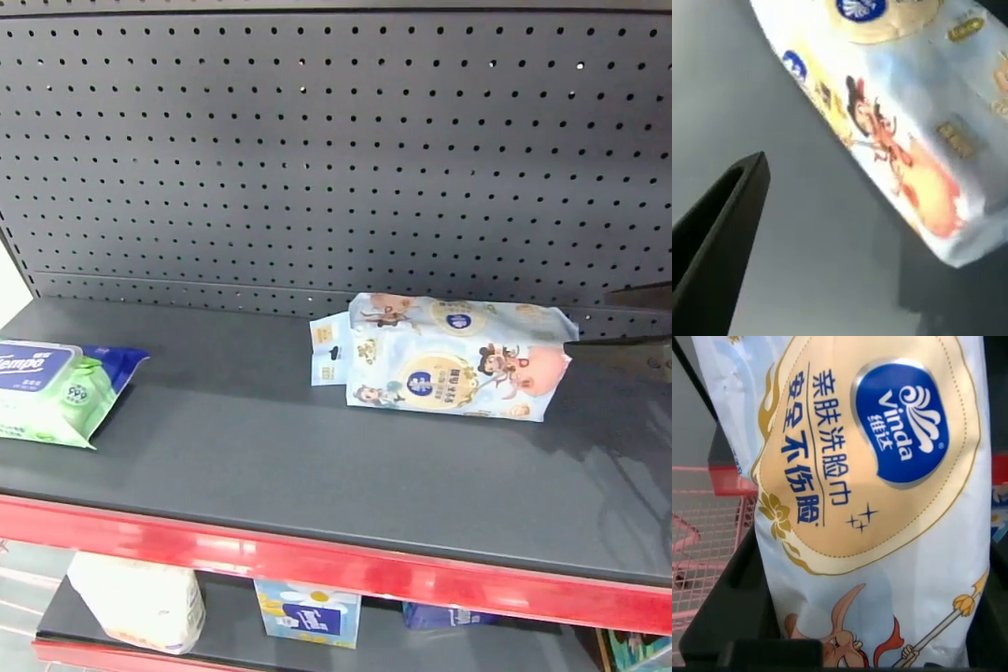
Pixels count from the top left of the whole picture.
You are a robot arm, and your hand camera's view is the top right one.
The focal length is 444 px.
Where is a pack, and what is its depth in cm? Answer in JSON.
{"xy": [915, 102], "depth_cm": 18.2}
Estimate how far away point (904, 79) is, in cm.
18.6
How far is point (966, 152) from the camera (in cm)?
17.3
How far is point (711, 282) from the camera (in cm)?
8.9
